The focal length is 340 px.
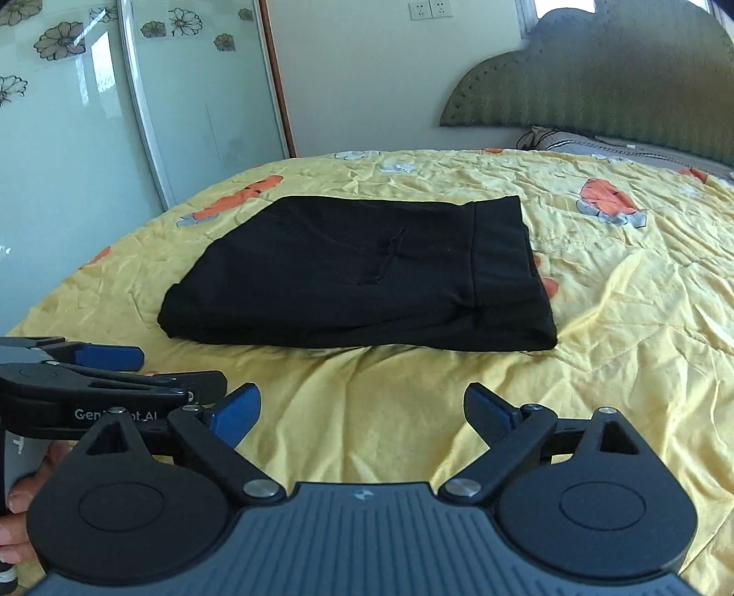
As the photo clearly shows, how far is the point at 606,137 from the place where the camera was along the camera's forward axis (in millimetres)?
993

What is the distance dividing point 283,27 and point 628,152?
1505mm

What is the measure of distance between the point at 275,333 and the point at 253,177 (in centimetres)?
58.0

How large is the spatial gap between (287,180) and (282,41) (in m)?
1.210

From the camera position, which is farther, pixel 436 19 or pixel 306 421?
pixel 436 19

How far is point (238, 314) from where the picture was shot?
0.680 ft

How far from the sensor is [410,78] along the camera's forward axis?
3.896ft

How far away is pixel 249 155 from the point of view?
1.276 metres

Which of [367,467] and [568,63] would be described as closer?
[367,467]

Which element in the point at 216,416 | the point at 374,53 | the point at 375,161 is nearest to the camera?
the point at 216,416

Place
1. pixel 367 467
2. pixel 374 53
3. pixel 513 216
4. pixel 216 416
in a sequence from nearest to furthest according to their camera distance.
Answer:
pixel 216 416 < pixel 367 467 < pixel 513 216 < pixel 374 53

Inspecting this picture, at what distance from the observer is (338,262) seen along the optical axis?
0.814 ft

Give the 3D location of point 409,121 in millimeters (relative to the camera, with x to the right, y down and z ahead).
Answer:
(200, -780, 1305)

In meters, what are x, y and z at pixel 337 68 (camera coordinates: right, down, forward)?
(-0.108, -1.043, 1.248)

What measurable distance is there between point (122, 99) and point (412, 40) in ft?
3.608

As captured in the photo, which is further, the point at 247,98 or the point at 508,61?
the point at 247,98

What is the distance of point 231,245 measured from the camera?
289mm

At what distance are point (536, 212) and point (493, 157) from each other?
31.5 centimetres

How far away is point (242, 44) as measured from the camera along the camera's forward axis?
1.083 metres

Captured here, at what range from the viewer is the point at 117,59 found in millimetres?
619

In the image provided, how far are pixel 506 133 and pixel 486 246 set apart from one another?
1.259m

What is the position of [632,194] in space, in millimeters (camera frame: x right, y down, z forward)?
(395, -162, 368)

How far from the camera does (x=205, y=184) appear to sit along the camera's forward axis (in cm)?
107.4
